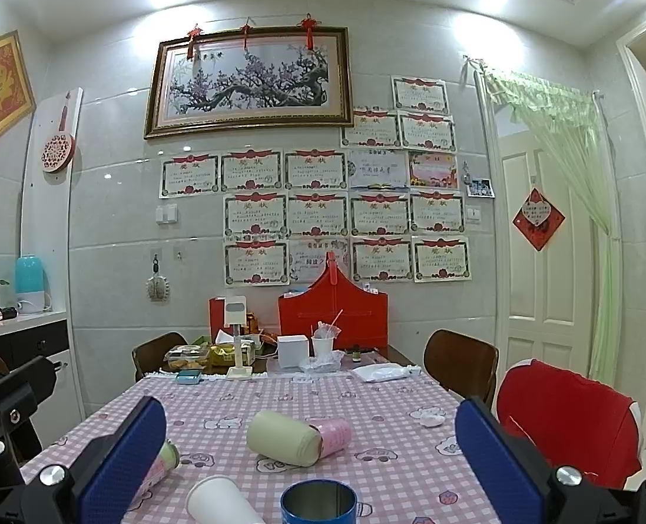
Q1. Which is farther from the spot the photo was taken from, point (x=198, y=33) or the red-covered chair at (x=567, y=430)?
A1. Point (x=198, y=33)

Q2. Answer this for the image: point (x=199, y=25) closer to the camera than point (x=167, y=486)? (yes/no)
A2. No

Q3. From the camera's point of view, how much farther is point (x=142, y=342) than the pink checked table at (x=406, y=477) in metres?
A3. 1.04 m

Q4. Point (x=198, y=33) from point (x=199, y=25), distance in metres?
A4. 0.09 m

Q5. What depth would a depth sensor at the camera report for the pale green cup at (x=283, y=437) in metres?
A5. 0.50 m

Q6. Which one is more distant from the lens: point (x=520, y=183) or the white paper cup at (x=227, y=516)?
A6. Point (x=520, y=183)

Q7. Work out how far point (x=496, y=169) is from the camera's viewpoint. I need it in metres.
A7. 1.62 m

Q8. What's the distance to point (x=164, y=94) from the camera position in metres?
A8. 1.53 m

